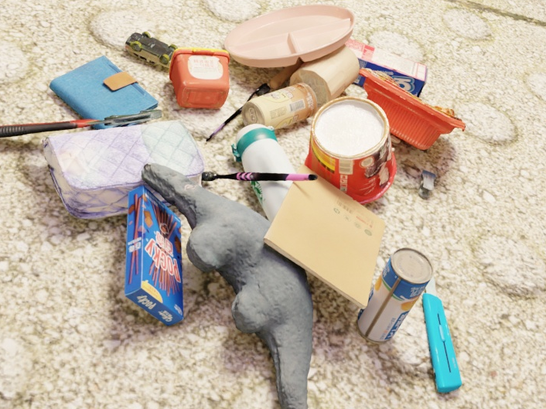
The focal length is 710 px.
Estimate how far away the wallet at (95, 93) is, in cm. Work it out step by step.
Opposite edges: (49, 85), (157, 103)
True size across the line of sight ≈ 16.5 cm
Size in pixels = sqrt((157 - 49)^2 + (103 - 85)^2) = 109 px
Distance from the camera = focal length * true size / size in pixels = 710 * 16.5 / 109 = 107.5 cm
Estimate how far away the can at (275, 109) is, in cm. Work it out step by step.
Opposite edges: (243, 121), (315, 97)
True size across the line of sight ≈ 12.1 cm
Size in pixels = sqrt((315 - 243)^2 + (121 - 97)^2) = 76 px
Distance from the camera = focal length * true size / size in pixels = 710 * 12.1 / 76 = 113.0 cm
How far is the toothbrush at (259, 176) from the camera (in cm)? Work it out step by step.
Opposite edges: (201, 176), (317, 176)
True size across the line of sight ≈ 15.9 cm
Size in pixels = 317 - 201 = 116 px
Distance from the camera = focal length * true size / size in pixels = 710 * 15.9 / 116 = 97.3 cm
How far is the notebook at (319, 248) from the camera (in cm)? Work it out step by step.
Opposite edges: (280, 204), (375, 268)
True size across the line of sight ≈ 14.8 cm
Size in pixels = sqrt((375 - 280)^2 + (268 - 204)^2) = 115 px
Distance from the camera = focal length * true size / size in pixels = 710 * 14.8 / 115 = 91.4 cm
